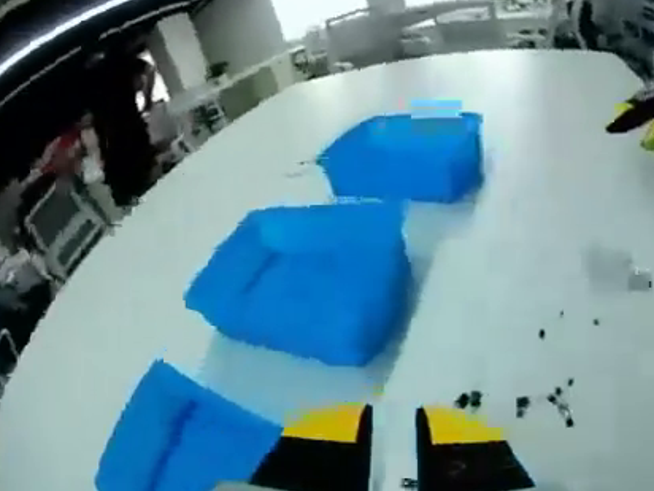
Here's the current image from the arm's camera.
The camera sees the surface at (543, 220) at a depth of 249 mm.
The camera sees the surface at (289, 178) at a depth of 501 mm.
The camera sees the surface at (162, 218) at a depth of 622 mm.
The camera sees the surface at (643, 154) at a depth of 251 mm.
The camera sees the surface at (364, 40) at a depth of 1911 mm.
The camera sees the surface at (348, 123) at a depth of 607 mm.
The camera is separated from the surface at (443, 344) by 207 mm.
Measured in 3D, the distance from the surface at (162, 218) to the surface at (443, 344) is 598 mm.
